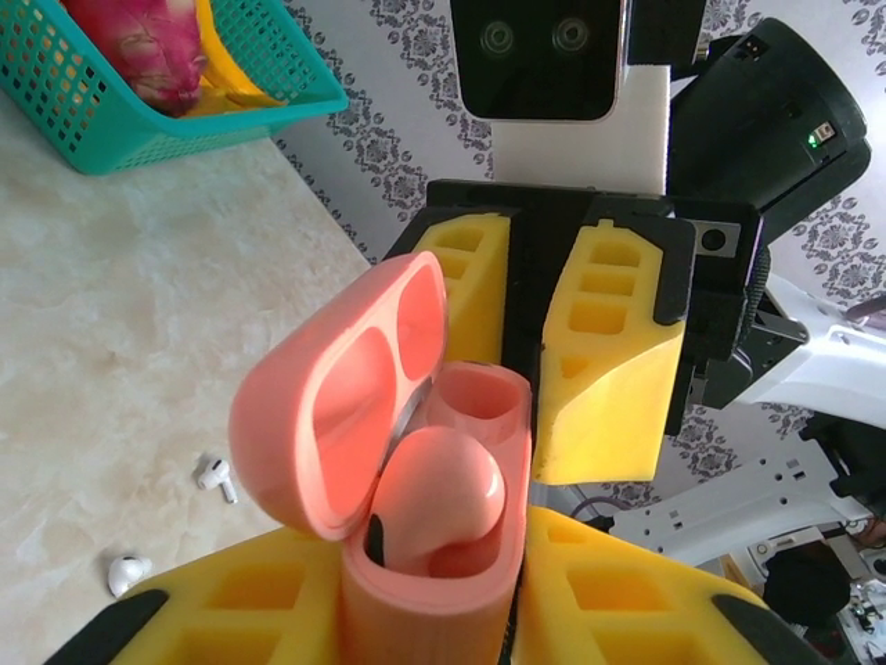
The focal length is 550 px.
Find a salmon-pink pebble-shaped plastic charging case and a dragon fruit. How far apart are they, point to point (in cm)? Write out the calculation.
Salmon-pink pebble-shaped plastic charging case: at (312, 402), depth ≈ 5.7 cm
Dragon fruit: at (148, 38), depth ≈ 42.3 cm
Gap across the image ≈ 32.1 cm
Depth gap = 42.3 - 5.7 = 36.6 cm
Straight-line distance = sqrt(gap across the image^2 + depth gap^2) = sqrt(32.1^2 + 36.6^2) = 48.7 cm
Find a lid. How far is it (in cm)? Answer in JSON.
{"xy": [337, 387], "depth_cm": 6.9}
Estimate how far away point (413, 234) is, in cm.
14.0
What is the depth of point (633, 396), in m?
0.100
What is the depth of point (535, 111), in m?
0.144
